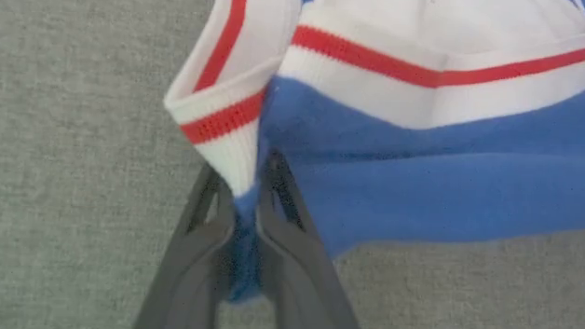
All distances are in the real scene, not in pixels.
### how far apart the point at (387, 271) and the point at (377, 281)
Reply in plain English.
The actual distance between the point at (387, 271) and the point at (377, 281) is close to 5 mm.

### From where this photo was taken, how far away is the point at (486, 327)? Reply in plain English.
The estimated depth of the point at (486, 327) from the camera is 171 mm.

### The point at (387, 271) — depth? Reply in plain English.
From the viewpoint of this photo, the point at (387, 271) is 158 mm away.

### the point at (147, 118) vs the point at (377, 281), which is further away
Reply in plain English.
Comparing the point at (377, 281) and the point at (147, 118), the more distant object is the point at (377, 281).

